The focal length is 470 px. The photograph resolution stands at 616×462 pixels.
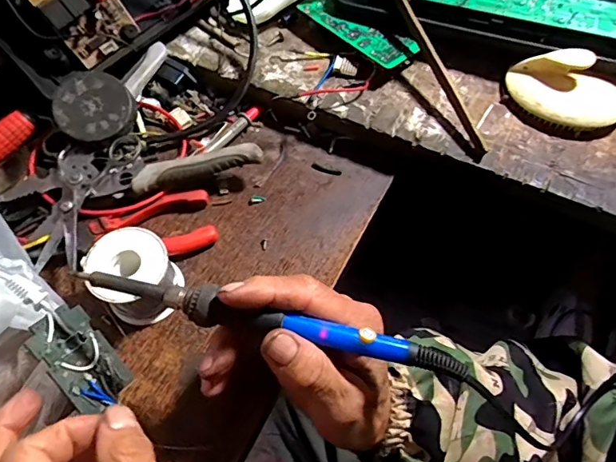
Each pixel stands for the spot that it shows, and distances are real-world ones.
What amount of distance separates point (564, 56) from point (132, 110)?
0.34 meters

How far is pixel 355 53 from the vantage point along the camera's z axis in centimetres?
40.9

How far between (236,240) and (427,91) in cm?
20.3

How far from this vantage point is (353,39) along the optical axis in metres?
0.40

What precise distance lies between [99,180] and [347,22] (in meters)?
0.24

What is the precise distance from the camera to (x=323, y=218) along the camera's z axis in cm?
37.9

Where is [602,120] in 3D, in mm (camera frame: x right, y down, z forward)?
(233, -88, 367)

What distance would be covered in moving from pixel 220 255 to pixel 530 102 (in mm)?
274

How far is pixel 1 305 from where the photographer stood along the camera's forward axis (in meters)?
0.28

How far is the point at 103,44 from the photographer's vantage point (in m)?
0.41

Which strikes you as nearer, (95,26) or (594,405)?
(594,405)

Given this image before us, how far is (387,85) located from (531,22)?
0.425 ft

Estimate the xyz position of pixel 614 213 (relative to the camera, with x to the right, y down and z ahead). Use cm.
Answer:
(22.4, -1.3, 34.1)

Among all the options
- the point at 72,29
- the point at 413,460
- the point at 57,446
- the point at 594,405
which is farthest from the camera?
the point at 72,29

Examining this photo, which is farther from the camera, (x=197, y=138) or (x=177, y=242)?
(x=197, y=138)

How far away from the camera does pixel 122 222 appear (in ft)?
1.17

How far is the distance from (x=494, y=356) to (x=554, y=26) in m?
0.27

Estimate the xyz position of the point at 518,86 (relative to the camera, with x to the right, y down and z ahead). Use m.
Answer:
(0.172, -0.118, 0.382)

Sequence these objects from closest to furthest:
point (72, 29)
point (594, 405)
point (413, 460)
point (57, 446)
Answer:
point (57, 446)
point (413, 460)
point (594, 405)
point (72, 29)

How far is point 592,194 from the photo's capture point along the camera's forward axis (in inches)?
13.68

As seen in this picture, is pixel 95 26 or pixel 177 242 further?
pixel 95 26

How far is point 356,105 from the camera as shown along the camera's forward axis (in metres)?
0.39

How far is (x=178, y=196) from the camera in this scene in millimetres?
370
